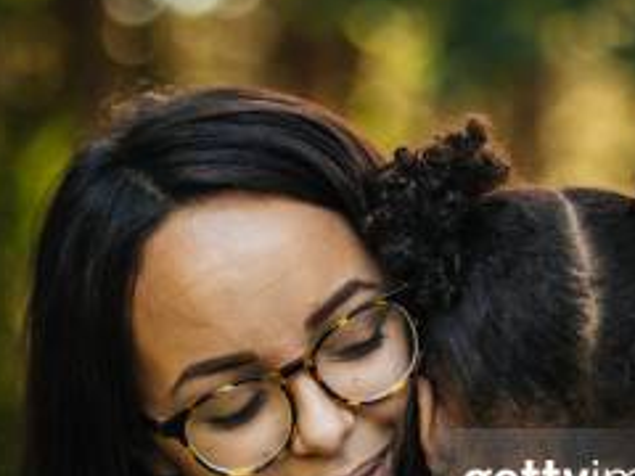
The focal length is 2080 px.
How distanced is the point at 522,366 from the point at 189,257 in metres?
0.36

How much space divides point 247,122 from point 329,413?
353 mm

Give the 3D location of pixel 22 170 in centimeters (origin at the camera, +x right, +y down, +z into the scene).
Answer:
(-127, -29, 899)

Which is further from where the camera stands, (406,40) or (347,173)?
(406,40)

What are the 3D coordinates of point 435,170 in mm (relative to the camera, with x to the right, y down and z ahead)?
(117, -67, 2077)

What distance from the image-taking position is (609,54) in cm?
591

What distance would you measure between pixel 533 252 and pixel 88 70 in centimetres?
635

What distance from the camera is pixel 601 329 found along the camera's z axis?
6.50ft

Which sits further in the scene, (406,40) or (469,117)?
(406,40)

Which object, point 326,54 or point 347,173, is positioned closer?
point 347,173

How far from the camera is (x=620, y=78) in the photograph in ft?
21.7

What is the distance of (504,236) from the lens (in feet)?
6.76

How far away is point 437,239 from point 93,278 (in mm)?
403

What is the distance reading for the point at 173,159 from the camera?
2211 mm

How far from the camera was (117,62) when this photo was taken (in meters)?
8.61

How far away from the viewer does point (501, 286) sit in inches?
79.4

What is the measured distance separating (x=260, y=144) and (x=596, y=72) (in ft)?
19.8

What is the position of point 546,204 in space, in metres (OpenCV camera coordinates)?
(0.23, -0.03, 2.07)

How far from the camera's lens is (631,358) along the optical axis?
6.51 ft

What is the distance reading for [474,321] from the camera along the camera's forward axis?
6.64 feet

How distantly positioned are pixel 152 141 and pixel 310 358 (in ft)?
1.13
